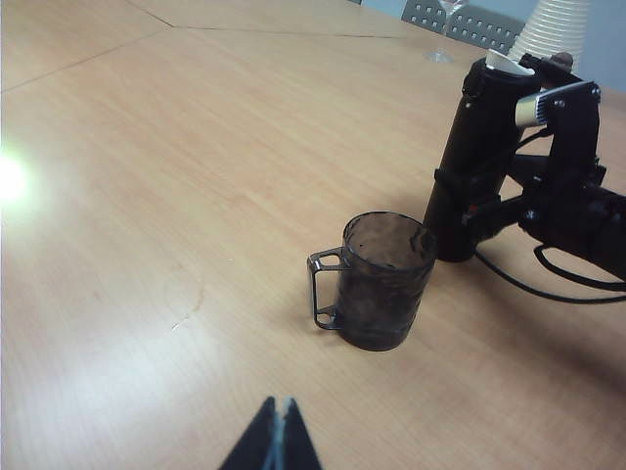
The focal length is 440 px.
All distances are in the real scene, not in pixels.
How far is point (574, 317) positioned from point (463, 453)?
205 millimetres

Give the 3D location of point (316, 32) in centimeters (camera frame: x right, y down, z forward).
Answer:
(-1.3, -53.7, 117.7)

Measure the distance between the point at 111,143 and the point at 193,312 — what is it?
34.6 cm

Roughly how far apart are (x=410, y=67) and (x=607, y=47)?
498 millimetres

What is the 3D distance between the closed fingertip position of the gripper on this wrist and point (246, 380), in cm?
27.1

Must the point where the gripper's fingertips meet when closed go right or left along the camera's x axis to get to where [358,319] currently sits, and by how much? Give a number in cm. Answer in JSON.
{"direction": "right", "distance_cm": 4.0}

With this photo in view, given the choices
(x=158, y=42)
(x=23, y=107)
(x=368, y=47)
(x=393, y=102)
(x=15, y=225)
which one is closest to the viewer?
(x=15, y=225)

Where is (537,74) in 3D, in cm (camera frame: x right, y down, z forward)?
(18.7, -13.9, 38.7)

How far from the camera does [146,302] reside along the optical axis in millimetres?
404

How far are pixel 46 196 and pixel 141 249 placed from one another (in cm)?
15.3

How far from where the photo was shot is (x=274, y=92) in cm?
82.7

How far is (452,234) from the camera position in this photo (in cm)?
46.2

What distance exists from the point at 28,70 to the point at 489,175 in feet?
2.694

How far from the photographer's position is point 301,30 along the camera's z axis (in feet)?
3.848

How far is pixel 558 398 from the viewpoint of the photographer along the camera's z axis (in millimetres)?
366

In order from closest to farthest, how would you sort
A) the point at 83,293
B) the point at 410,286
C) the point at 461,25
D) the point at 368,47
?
the point at 410,286, the point at 83,293, the point at 368,47, the point at 461,25

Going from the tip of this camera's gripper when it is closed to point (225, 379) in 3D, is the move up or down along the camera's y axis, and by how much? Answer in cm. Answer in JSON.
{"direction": "down", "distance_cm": 7.5}

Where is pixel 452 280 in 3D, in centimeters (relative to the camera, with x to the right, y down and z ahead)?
(13.8, 4.7, 46.7)

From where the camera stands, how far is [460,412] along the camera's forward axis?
13.64 inches

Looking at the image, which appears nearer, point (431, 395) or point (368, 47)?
point (431, 395)

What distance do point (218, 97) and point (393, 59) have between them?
0.481 metres

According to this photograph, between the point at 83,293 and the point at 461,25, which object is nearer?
the point at 83,293

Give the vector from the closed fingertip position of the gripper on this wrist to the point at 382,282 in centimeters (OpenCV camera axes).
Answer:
(5.6, -0.3, 23.9)

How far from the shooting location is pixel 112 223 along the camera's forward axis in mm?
486

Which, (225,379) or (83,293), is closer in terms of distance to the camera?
(225,379)

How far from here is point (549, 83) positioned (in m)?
0.395

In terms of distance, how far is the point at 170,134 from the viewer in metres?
0.659
